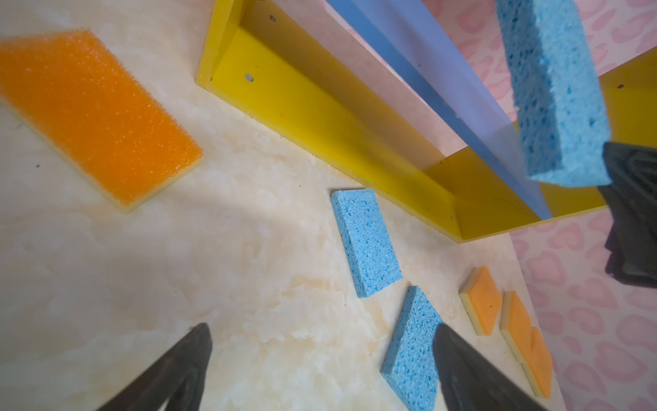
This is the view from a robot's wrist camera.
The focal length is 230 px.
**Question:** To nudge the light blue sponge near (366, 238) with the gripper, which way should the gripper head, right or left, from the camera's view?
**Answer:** right

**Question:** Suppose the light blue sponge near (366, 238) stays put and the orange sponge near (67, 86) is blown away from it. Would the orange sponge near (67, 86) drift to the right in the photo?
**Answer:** no

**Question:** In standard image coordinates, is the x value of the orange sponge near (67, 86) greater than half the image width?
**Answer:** no

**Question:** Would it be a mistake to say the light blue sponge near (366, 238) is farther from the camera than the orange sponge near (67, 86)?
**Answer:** no

